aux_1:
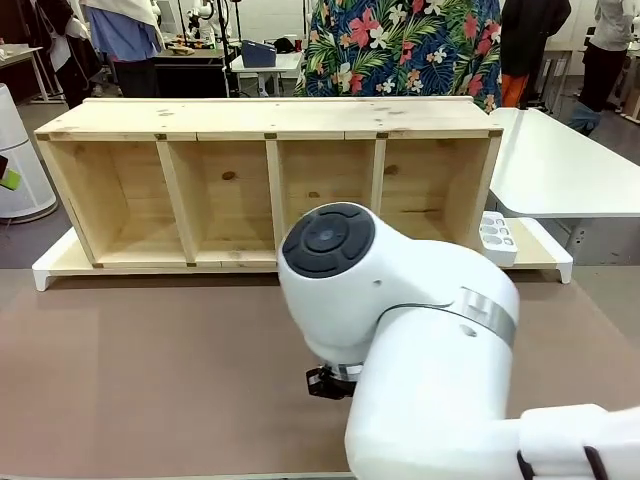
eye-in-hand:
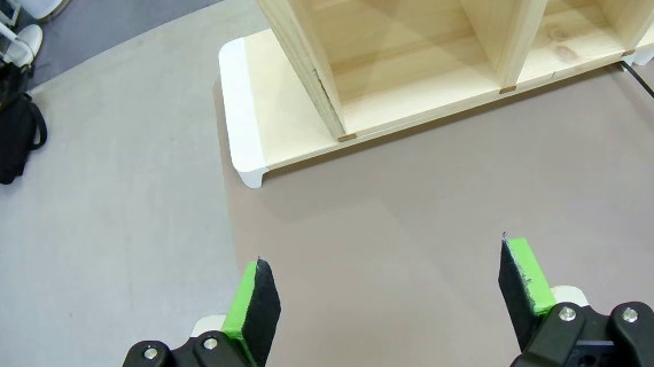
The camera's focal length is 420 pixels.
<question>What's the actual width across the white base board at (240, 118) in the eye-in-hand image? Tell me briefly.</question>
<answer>Roughly 3.9 cm.</answer>
